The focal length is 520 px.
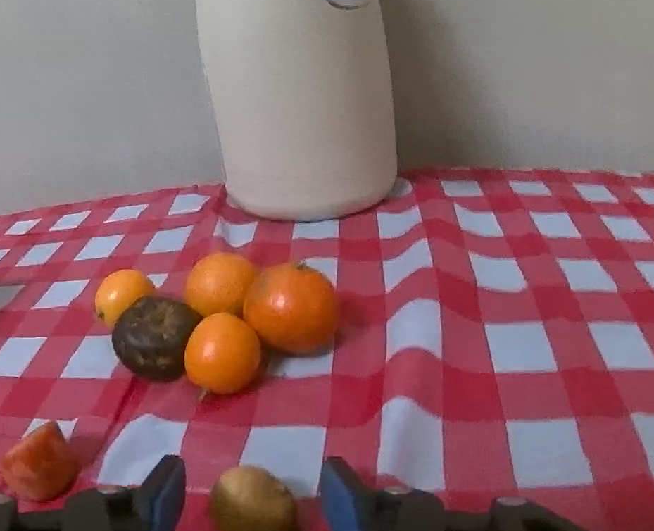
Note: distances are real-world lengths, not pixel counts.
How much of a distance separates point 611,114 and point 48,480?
50.6 cm

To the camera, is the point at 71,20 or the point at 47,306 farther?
the point at 71,20

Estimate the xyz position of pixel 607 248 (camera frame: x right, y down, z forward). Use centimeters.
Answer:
(17.8, -1.7, 30.0)

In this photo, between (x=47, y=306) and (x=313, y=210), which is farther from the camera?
(x=313, y=210)

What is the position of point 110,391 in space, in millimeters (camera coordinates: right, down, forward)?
(-99, 56, 220)

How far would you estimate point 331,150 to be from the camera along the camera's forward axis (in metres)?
0.332

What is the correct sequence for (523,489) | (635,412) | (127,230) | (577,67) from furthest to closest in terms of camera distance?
(577,67) → (127,230) → (635,412) → (523,489)

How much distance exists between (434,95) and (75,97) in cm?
33.4

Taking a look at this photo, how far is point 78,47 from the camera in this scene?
0.429 meters

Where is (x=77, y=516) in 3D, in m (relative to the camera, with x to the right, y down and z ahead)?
(-0.041, 0.042, 0.074)

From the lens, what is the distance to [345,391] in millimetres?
209

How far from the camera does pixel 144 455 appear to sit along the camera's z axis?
18.4 centimetres

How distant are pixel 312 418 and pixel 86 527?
0.133m

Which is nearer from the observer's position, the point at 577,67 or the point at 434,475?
the point at 434,475

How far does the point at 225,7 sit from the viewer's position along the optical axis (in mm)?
294

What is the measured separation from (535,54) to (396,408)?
36.7 centimetres

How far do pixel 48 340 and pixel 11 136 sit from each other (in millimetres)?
330

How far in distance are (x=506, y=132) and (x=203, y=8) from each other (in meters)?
0.277

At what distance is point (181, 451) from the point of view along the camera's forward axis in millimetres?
186

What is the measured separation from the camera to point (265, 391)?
213 mm

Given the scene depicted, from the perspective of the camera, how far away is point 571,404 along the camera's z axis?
19.2 centimetres

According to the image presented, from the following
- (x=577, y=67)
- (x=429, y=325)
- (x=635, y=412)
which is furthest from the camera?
(x=577, y=67)

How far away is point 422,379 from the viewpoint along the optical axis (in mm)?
197
